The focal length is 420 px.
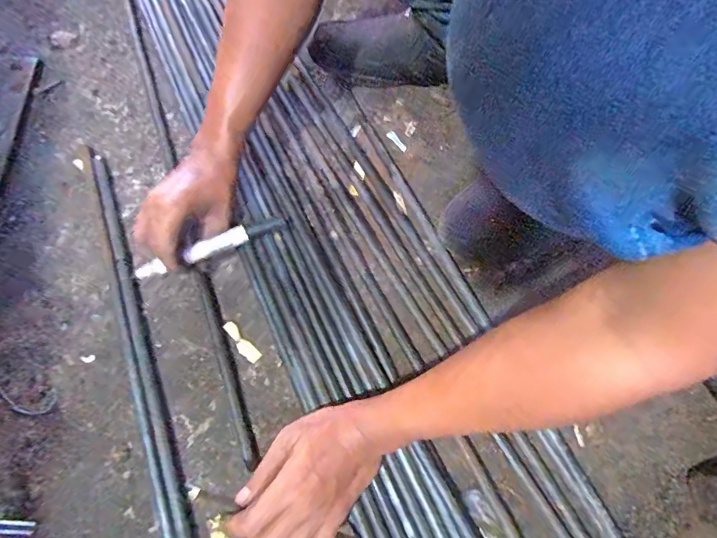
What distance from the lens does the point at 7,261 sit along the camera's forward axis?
1.638 ft

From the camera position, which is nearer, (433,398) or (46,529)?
(433,398)

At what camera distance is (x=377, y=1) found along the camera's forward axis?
0.64 meters

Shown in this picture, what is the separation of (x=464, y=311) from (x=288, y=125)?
0.32 metres

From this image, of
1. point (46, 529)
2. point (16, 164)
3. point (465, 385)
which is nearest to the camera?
point (465, 385)

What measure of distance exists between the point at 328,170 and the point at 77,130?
32.2 centimetres

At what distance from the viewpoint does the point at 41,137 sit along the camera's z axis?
1.835ft

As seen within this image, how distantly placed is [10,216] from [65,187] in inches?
2.48

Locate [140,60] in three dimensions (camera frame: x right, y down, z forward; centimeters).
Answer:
(-29.4, -28.4, 59.6)

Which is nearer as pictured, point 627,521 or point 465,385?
point 465,385

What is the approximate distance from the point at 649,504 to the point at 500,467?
146 mm

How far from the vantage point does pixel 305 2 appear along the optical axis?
402mm

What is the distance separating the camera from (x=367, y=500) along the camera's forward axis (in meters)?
0.38

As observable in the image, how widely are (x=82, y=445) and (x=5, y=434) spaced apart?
0.07 m

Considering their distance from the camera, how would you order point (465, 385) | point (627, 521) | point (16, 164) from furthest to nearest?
point (16, 164)
point (627, 521)
point (465, 385)

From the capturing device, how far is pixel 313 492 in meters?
0.34

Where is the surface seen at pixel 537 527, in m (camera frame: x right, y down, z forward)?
(0.172, 0.246, 0.383)

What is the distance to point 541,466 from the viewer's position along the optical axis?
15.42 inches

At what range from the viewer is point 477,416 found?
28.0cm

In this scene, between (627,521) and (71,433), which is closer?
(627,521)

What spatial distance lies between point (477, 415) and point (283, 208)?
12.73 inches

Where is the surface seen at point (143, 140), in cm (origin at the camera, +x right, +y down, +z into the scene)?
(-27.2, -16.4, 55.9)

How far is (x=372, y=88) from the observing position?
56.7cm
